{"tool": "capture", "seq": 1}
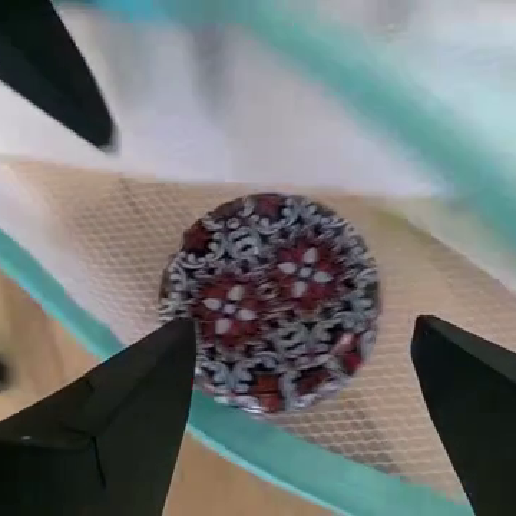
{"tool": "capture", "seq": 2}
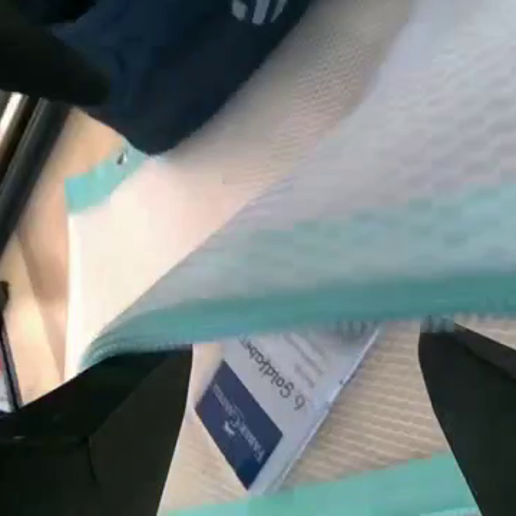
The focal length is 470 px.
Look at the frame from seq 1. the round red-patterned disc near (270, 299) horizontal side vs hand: left
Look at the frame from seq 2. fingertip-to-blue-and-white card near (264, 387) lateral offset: 13 millimetres left
